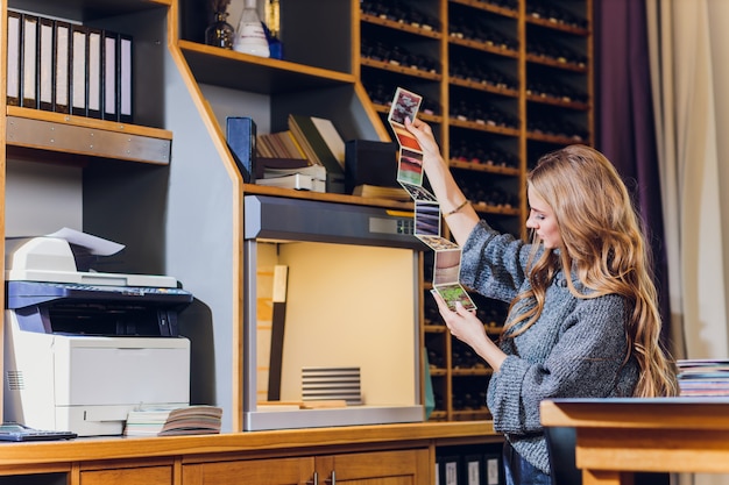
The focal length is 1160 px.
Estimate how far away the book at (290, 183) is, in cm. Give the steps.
Edges: (257, 179), (325, 188)
Real span ≈ 20.0 cm
Apparent span = √((325 − 257)² + (188 − 179)²) = 69 px
Distance from the camera = focal length × real span ÷ apparent span = 1160 × 20.0 ÷ 69 = 336.2 cm
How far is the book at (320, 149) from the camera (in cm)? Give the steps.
Edges: (295, 114), (342, 193)
Real span ≈ 29.1 cm
Apparent span = √((342 − 295)² + (193 − 114)²) = 92 px
Distance from the camera = focal length × real span ÷ apparent span = 1160 × 29.1 ÷ 92 = 366.9 cm
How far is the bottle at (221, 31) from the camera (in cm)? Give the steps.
Edges: (219, 12), (219, 47)
Real span ≈ 11.1 cm
Apparent span = 47 − 12 = 35 px
Distance from the camera = focal length × real span ÷ apparent span = 1160 × 11.1 ÷ 35 = 367.9 cm
